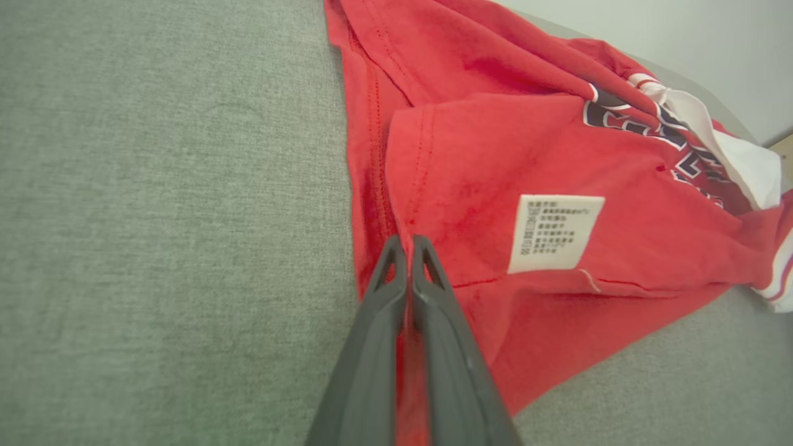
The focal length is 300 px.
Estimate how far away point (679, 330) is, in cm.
16.5
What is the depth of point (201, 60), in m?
0.132
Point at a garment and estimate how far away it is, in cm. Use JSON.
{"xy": [510, 118], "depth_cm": 15.3}
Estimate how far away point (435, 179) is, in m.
0.129
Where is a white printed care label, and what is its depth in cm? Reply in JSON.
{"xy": [557, 217], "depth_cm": 10.3}
